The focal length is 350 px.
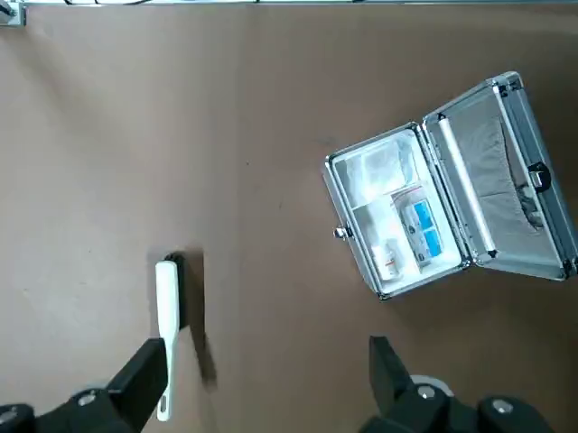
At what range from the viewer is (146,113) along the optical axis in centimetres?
66.8

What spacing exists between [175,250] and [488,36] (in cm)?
72.4

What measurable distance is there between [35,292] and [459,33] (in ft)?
3.15

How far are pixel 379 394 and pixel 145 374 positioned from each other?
80 millimetres

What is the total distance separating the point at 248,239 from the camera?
2.214ft

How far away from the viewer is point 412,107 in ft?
2.18

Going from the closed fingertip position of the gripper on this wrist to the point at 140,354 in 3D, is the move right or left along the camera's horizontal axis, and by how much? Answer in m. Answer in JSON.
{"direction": "left", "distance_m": 0.046}

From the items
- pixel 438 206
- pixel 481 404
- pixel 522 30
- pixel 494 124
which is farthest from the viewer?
pixel 522 30

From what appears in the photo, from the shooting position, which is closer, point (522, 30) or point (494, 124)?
point (494, 124)

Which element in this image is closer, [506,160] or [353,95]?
[506,160]

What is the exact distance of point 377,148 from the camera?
1.836ft

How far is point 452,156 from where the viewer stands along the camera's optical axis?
54.6 cm

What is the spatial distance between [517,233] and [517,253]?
0.119 ft

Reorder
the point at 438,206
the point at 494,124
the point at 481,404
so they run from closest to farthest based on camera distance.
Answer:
1. the point at 481,404
2. the point at 494,124
3. the point at 438,206

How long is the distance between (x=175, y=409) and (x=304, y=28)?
2.574 ft

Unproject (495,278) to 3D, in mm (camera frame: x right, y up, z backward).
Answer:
(398, -117, -674)

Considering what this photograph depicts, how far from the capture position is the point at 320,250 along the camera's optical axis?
2.214 feet

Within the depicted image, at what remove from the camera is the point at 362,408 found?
0.69 metres

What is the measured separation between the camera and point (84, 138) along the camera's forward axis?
67.1 cm

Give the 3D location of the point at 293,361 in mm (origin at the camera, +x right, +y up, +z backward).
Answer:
(7, -281, -682)

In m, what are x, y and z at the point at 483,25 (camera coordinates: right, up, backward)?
(0.367, 0.366, -0.658)

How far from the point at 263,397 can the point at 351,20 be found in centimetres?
75.0

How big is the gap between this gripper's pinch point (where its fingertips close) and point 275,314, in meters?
0.54

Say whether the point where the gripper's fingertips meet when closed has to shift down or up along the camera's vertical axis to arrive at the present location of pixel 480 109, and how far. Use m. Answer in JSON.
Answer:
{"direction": "up", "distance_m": 0.194}

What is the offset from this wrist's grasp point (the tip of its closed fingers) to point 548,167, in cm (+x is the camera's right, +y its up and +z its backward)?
(30.4, 11.3, -24.1)

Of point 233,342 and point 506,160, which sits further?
point 233,342

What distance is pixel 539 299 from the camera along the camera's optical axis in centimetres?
67.5
